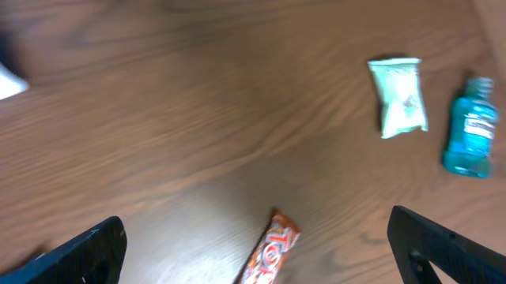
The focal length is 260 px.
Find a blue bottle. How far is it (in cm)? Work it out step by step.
Position in the image: (468, 138)
Endpoints: (464, 175), (479, 77)
Apparent size = sqrt((479 - 464)^2 + (175 - 77)^2) = 99 px
Physical size ≈ 18.0 cm
Depth = focal length * physical size / apparent size = 260 * 18.0 / 99 = 47.3 cm
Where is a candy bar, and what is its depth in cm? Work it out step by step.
Position in the image: (269, 248)
Endpoints: (255, 246), (282, 261)
Apparent size = sqrt((282 - 255)^2 + (261 - 246)^2) = 31 px
Physical size ≈ 4.4 cm
Depth = focal length * physical size / apparent size = 260 * 4.4 / 31 = 36.9 cm
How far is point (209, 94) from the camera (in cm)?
37.2
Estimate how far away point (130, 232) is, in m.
0.34
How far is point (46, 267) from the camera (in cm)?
6.1
